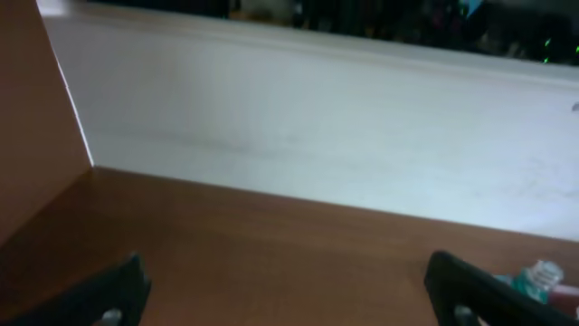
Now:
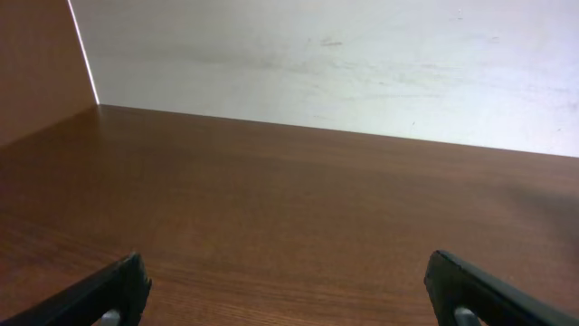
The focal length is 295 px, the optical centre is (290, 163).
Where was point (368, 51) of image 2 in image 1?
[325, 147]
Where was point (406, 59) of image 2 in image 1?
[355, 154]
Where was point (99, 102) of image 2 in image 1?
[94, 165]
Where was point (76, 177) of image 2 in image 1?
[90, 265]
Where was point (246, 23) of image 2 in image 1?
[225, 120]
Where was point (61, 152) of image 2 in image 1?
[72, 234]
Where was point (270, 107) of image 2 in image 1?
[245, 179]
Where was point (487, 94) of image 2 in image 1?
[416, 182]
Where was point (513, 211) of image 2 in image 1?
[417, 291]
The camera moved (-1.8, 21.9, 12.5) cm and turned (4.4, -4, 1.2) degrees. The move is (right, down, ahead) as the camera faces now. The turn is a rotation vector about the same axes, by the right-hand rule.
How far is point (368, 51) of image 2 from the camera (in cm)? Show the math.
Match in image 1: (325, 147)
Lens distortion: small
With the camera's turn undone = (325, 147) rotated by (-4.4, 4, -1.2) degrees = (346, 169)
Shift in y = 169 − 51 = 118 px
Pixels from centre = 169 − 163 = 6 px
Depth = (focal length × move down − pixels from centre × move ahead) / shift = (295 × 21.9 − 6 × 12.5) / 118 = (6460.5 − 75) / 118 = 6385.5 / 118 = 54.1 cm
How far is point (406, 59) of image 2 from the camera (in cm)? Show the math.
Match in image 1: (355, 154)
Lens distortion: small
With the camera's turn undone = (355, 154) rotated by (-4.4, 4, -1.2) degrees = (377, 175)
Shift in y = 175 − 59 = 116 px
Pixels from centre = 175 − 163 = 12 px
Depth = (focal length × move down − pixels from centre × move ahead) / shift = (295 × 21.9 − 12 × 12.5) / 116 = (6460.5 − 150) / 116 = 6310.5 / 116 = 54.4 cm
